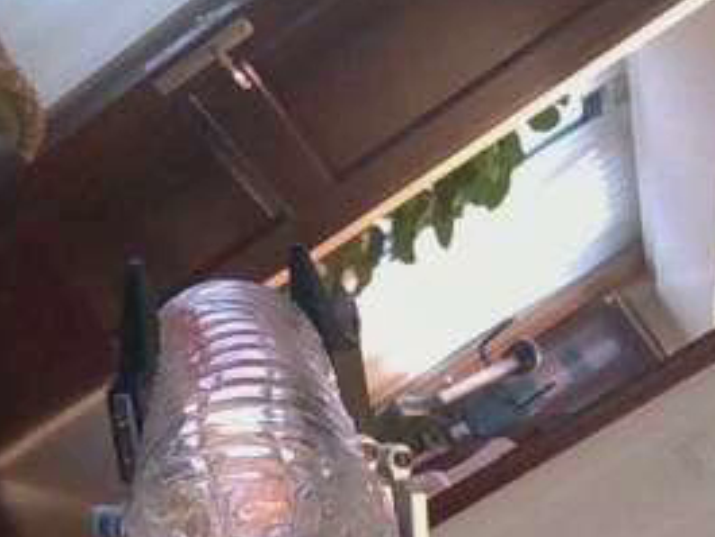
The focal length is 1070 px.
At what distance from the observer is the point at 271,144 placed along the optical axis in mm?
2536

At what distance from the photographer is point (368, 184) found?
2.792 m

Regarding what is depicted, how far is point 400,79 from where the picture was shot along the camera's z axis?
257.8 centimetres

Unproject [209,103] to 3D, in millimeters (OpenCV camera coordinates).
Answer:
(-332, -363, 2358)

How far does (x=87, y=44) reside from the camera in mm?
2323

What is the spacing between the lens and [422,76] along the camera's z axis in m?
2.603

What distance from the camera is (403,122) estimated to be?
2688 mm

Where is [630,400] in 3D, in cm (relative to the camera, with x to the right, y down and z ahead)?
(58.5, 29.3, 242.0)

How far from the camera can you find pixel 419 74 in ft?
8.502

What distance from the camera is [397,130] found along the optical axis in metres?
2.702

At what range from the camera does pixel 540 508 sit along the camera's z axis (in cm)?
242.7

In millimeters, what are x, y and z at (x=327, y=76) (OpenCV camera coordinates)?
(-75, -433, 2466)
